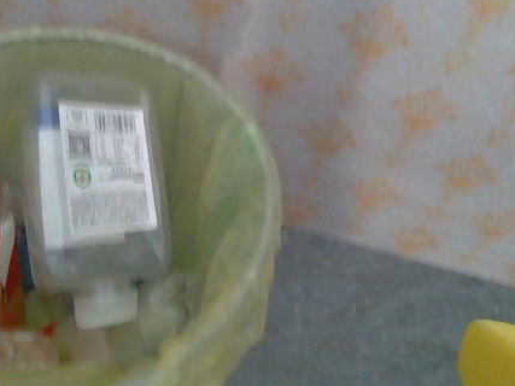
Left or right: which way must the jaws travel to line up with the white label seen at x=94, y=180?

Left, no doubt.

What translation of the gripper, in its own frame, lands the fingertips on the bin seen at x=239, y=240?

The TCP reaches the bin seen at x=239, y=240 after a tool-frame translation of 0.7 cm to the right, 7.8 cm down and 14.5 cm forward.

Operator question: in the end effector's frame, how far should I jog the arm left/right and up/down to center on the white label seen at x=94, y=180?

Shift 8.4 cm to the left and 6.9 cm down.

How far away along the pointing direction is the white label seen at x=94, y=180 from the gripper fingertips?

19.8 cm more.

